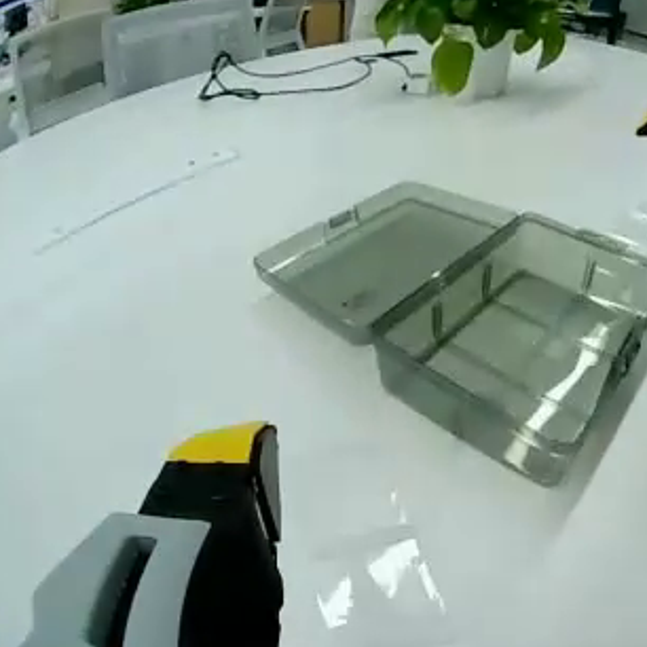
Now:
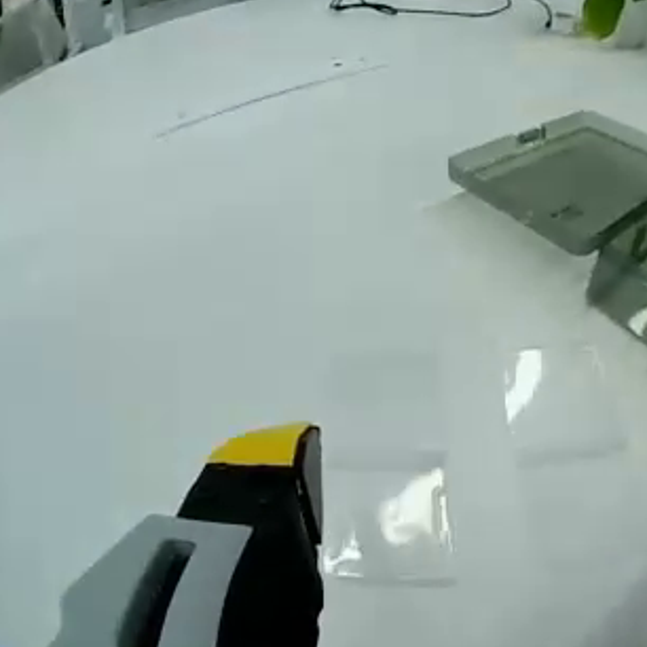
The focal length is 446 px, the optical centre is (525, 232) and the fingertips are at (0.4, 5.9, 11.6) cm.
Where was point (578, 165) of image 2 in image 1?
[393, 243]
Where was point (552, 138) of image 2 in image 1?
[368, 217]
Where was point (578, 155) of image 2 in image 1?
[397, 230]
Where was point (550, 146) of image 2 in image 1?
[367, 226]
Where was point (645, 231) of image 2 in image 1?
[442, 308]
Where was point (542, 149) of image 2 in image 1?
[356, 230]
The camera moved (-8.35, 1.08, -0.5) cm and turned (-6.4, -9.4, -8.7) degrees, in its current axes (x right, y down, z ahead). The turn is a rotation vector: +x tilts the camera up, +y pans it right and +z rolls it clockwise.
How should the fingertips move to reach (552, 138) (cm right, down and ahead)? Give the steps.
In image 1: (368, 217)
Lens distortion: too large to triangulate
Depth ≈ 34.4 cm
Right of the camera ≈ 2.2 cm
Down from the camera ≈ -7.4 cm
Offset = (right, down, depth) − fingertips = (2.2, -7.4, 34.4) − (0.4, 5.9, 11.6) = (1.8, -13.3, 22.8) cm
Would the fingertips close on that exact spot? no
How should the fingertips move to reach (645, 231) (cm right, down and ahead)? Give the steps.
In image 1: (442, 308)
Lens distortion: small
With the camera's turn undone = (442, 308) rotated by (6.4, 9.4, 8.7) degrees = (510, 249)
Disparity in x = 510 − 645 = -135 px
Pixels from centre = 510 − 525 = -15 px
Depth = (focal length × move right − pixels from centre × move ahead) ÷ disparity = (446 × (-8.35) − (-15) × (-0.5)) ÷ (-135) = (-3724.1 − 7.5) ÷ (-135) = -3731.6 ÷ (-135) = 27.6 cm
Right of the camera ≈ 7.7 cm
Down from the camera ≈ -0.1 cm
Offset = (right, down, depth) − fingertips = (7.7, -0.1, 27.6) − (0.4, 5.9, 11.6) = (7.3, -6.0, 16.0) cm
Would the fingertips close on that exact spot? no
